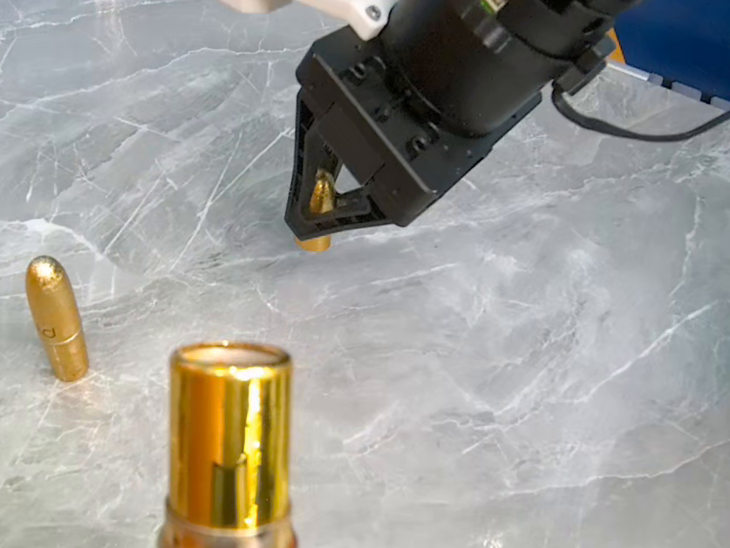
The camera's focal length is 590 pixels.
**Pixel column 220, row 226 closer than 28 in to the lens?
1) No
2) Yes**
2) Yes

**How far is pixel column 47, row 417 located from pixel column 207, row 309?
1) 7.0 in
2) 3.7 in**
2) 3.7 in

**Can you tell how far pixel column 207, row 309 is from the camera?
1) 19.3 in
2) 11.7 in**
2) 11.7 in

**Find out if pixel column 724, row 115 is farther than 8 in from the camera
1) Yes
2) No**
1) Yes

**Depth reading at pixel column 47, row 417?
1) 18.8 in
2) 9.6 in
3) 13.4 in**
2) 9.6 in

